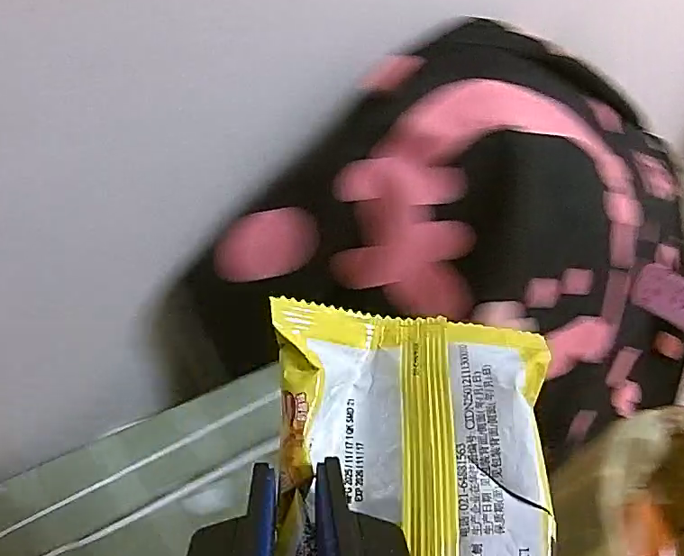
<question>What distance separates the spot at column 580, row 535 from the camera in centimeters?</question>
<answer>Depth: 26.8 centimeters.</answer>
<question>Can you tell how far the spot at column 476, row 464 is from the camera in centimeters?</question>
<answer>Depth: 11.7 centimeters.</answer>
<question>What distance separates the spot at column 276, row 210 from the camera in centimeters?</question>
<answer>Approximately 28.0 centimeters.</answer>
<question>The spot at column 477, row 276 vs the spot at column 80, row 43: is the first one farther from the camera?</question>
<answer>yes</answer>
<question>Which sits further from the lens, the spot at column 42, row 407 or the spot at column 438, row 117?</question>
<answer>I'd go with the spot at column 438, row 117.</answer>
<question>Please give distance of the spot at column 477, row 276 from the spot at column 80, row 43. Report lengths in centimeters.</question>
<answer>About 24.2 centimeters.</answer>
